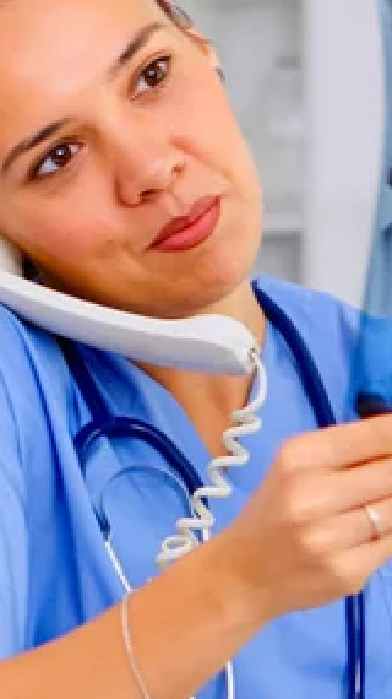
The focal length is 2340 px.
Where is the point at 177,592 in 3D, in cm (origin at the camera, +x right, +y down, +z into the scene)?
(-1, 14, 137)

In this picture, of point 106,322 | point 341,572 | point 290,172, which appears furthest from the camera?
point 290,172

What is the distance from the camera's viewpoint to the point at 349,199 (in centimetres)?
434

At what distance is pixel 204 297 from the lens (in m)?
1.70

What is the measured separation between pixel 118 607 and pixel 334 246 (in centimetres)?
298

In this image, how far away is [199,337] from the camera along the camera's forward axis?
5.07ft

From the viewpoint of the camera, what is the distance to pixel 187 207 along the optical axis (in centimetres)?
166

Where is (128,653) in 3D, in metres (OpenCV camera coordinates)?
(-0.04, 0.18, 1.38)

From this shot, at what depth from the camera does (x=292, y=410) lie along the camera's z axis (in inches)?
70.4

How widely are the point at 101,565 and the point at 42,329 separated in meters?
0.19

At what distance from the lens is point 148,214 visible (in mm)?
1664

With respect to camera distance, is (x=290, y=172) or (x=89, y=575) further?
(x=290, y=172)

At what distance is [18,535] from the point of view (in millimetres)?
1562

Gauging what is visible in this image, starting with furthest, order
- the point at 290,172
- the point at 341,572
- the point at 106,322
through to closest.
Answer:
the point at 290,172, the point at 106,322, the point at 341,572

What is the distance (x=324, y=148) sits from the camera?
436cm

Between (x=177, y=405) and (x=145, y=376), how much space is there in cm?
3

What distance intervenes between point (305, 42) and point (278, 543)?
10.4 feet

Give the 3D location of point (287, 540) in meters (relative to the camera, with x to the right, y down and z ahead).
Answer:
(0.05, 0.11, 1.31)

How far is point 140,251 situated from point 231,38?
3006mm

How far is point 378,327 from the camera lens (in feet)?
4.98

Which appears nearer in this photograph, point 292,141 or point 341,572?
point 341,572

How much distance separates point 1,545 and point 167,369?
27cm
